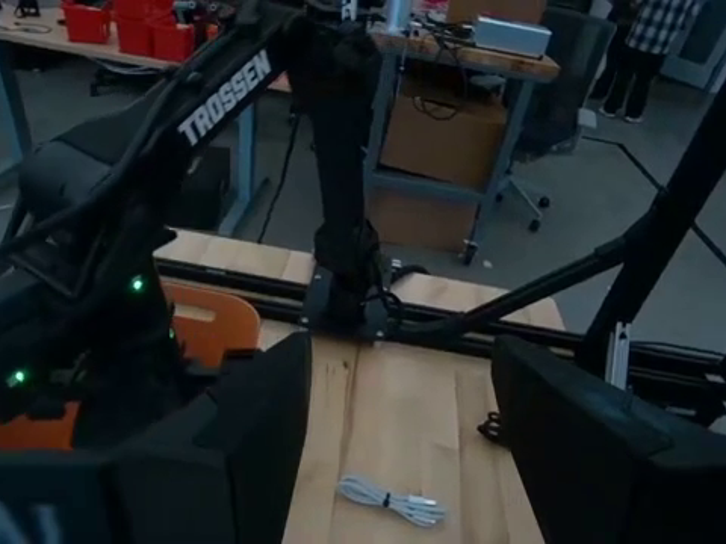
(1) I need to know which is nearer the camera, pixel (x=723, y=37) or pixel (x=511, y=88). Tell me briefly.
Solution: It's pixel (x=511, y=88).
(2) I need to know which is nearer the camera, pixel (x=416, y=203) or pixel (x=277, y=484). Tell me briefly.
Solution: It's pixel (x=277, y=484).
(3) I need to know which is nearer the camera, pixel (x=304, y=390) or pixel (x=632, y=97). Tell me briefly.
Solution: It's pixel (x=304, y=390).
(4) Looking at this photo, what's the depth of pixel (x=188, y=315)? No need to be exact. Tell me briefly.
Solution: Roughly 2 feet from the viewpoint.
